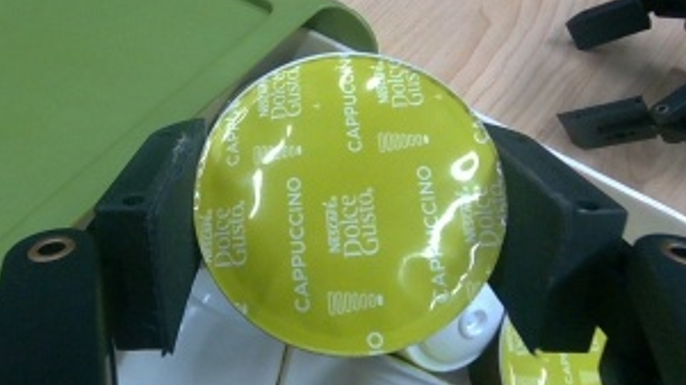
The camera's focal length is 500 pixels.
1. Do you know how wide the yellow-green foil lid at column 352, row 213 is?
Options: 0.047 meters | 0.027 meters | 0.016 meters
0.047 meters
